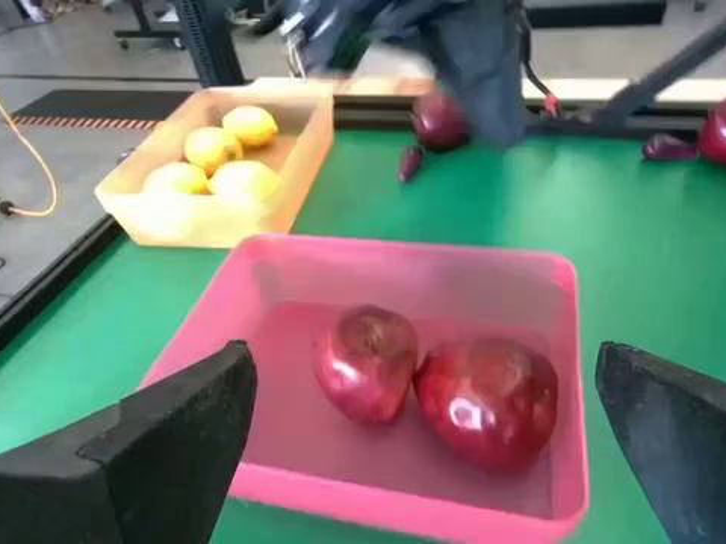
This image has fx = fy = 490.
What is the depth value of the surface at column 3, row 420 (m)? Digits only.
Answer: 0.383
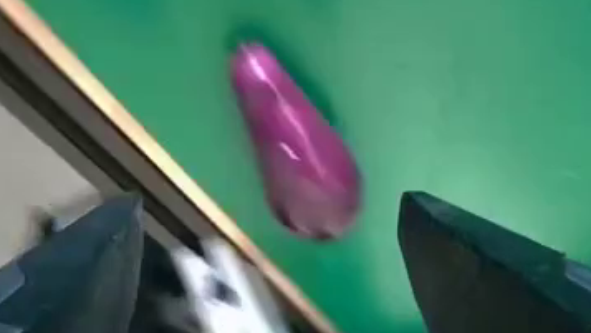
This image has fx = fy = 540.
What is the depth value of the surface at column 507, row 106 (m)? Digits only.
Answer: 0.170
